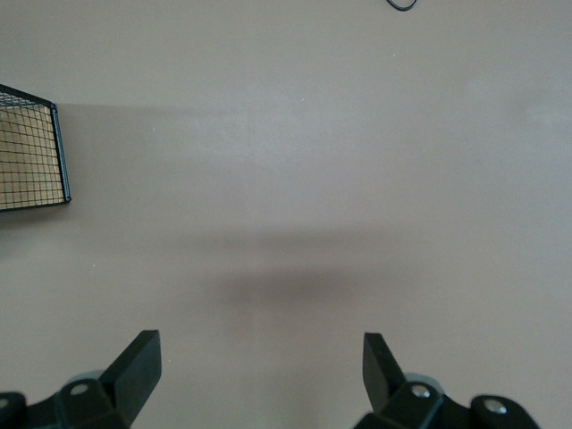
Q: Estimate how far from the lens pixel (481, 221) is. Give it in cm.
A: Approximately 58.0 cm.
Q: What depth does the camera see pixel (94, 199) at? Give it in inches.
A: It's 22.0 in away.
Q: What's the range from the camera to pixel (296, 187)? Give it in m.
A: 0.564 m or so.
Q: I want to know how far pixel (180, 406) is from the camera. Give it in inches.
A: Roughly 23.7 in from the viewpoint.
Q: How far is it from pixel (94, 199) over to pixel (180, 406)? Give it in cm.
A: Around 38.4 cm.
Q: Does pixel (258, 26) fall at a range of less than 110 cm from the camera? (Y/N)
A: Y.
